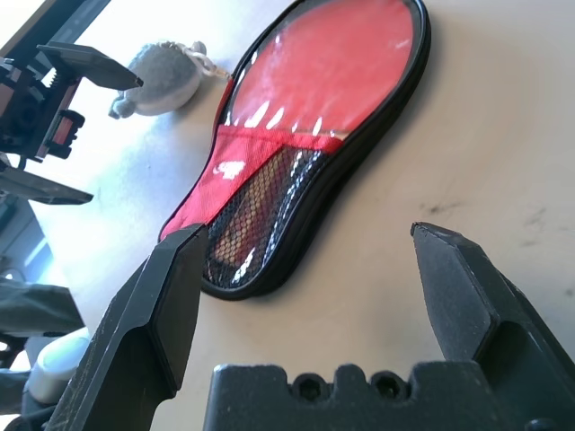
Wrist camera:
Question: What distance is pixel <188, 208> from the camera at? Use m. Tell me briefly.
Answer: Roughly 0.273m.

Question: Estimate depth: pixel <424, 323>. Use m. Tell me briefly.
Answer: The camera is 0.178m from pixel <424, 323>.

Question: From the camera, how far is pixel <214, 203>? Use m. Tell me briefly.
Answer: I'd say 0.256m.

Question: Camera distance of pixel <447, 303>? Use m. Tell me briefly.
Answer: Its depth is about 0.104m.

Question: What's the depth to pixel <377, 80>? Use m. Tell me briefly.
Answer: Estimated at 0.232m.

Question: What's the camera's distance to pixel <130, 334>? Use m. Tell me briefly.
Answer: Close to 0.073m.

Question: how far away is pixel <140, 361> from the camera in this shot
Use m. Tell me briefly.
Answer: The camera is 0.077m from pixel <140, 361>.

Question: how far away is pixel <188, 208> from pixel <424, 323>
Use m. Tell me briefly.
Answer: Roughly 0.183m in a straight line.

